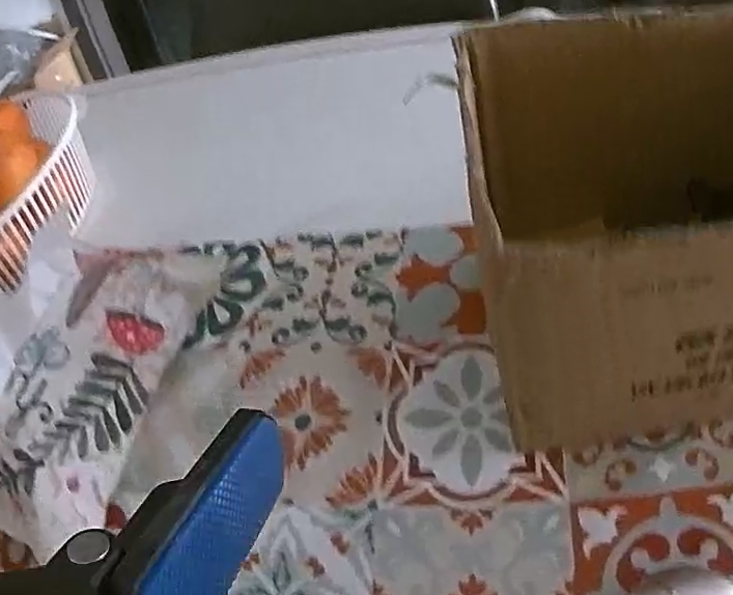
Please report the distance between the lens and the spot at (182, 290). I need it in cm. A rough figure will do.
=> 39 centimeters.
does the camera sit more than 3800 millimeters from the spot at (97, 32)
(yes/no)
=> No.
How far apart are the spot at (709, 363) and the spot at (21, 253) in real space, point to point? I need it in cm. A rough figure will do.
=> 48 centimeters.
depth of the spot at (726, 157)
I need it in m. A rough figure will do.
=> 0.31 meters.
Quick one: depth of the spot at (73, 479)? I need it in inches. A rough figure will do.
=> 12 inches.
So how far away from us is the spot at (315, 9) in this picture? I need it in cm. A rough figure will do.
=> 66 centimeters.
